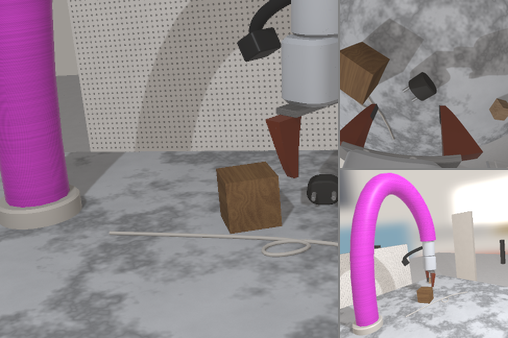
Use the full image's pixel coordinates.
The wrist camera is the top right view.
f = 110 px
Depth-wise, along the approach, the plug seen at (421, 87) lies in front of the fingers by 19 mm.
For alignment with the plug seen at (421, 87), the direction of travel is right.
